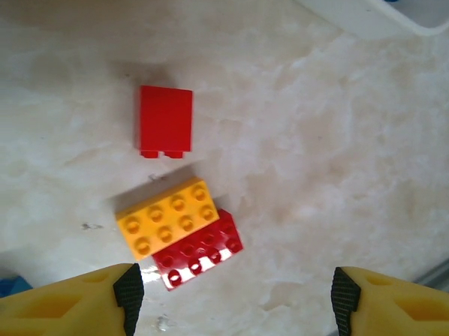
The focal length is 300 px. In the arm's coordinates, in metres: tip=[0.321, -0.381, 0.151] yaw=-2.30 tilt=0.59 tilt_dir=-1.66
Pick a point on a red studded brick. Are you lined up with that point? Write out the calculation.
Red studded brick: at (199, 250)
Spot straight below the gripper: (155, 205)
Gap right in the picture ≈ 0.029 m
Gap up in the picture ≈ -0.036 m
Picture right, in the arm's axes = (cos(yaw), sin(yaw)) = (cos(-2.30), sin(-2.30)) = (-0.666, -0.746)
Picture up, in the arm's axes = (-sin(yaw), cos(yaw)) = (0.746, -0.666)
Move = gap right × picture right + gap up × picture up = 0.029 × (-0.666, -0.746) + (-0.036) × (0.746, -0.666) = (-0.046, 0.002) m
Target = tip + move = (0.321, -0.381) + (-0.046, 0.002) = (0.275, -0.379) m
Length of the move = √((-0.046)² + 0.002²) = 0.046 m
Lined up (within 0.02 m)? 0.046 ≥ 0.02, so no
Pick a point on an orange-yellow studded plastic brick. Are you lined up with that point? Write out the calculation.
Orange-yellow studded plastic brick: at (167, 217)
Spot straight below the gripper: (155, 205)
Gap right in the picture ≈ 0.007 m
Gap up in the picture ≈ -0.009 m
Picture right, in the arm's axes = (cos(yaw), sin(yaw)) = (cos(-2.30), sin(-2.30)) = (-0.666, -0.746)
Picture up, in the arm's axes = (-sin(yaw), cos(yaw)) = (0.746, -0.666)
Move = gap right × picture right + gap up × picture up = 0.007 × (-0.666, -0.746) + (-0.009) × (0.746, -0.666) = (-0.011, 0.001) m
Target = tip + move = (0.321, -0.381) + (-0.011, 0.001) = (0.310, -0.380) m
Length of the move = √((-0.011)² + 0.001²) = 0.011 m
Lined up (within 0.02 m)? 0.011 < 0.02, so yes
